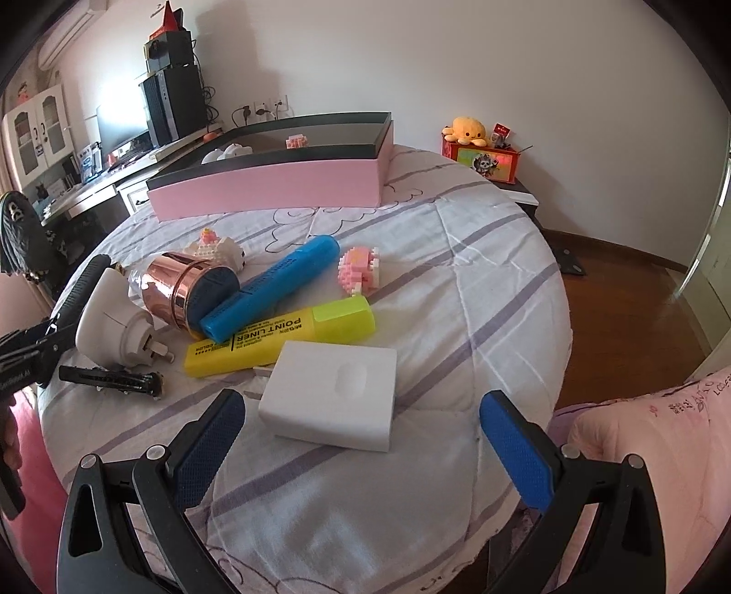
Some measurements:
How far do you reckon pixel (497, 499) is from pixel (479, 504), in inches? ~0.3in
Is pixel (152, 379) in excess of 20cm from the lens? no
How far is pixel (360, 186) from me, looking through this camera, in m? It's about 0.230m away.
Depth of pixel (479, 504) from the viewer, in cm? Approximately 8.4cm.
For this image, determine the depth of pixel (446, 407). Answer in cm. I'd estimate 11.3cm.
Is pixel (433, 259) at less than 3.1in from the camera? no
